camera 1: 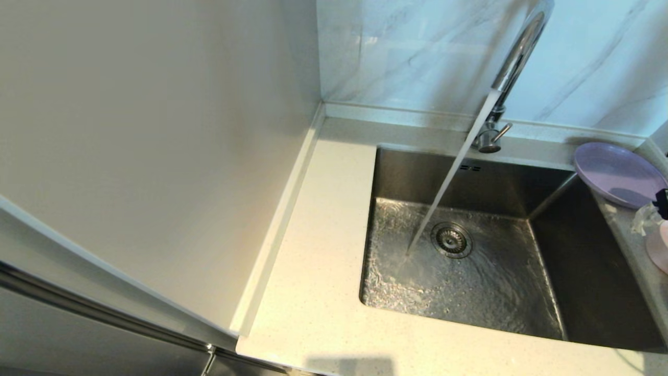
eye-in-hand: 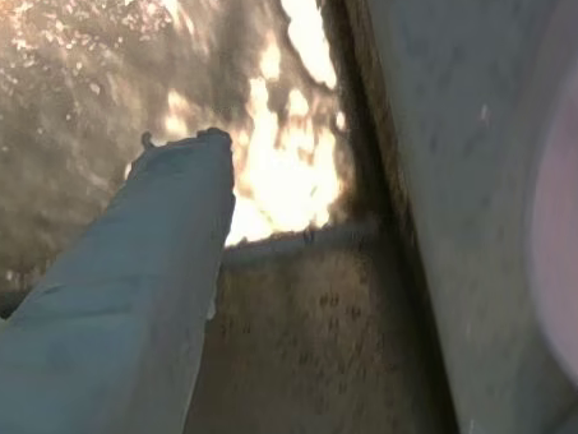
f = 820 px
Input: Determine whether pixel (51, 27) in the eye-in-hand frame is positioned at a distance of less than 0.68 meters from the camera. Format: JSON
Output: {"answer": true}
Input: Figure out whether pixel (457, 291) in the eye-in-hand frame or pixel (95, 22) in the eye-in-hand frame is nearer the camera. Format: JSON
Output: {"answer": "pixel (457, 291) in the eye-in-hand frame"}
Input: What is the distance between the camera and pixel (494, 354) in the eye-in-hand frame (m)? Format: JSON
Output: {"answer_m": 0.198}
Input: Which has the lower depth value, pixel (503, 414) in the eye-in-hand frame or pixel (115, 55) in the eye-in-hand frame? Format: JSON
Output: {"answer": "pixel (503, 414) in the eye-in-hand frame"}
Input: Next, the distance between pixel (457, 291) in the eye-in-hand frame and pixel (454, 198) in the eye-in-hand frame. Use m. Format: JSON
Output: {"answer_m": 0.026}
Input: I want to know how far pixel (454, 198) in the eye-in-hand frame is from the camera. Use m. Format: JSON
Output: {"answer_m": 0.175}
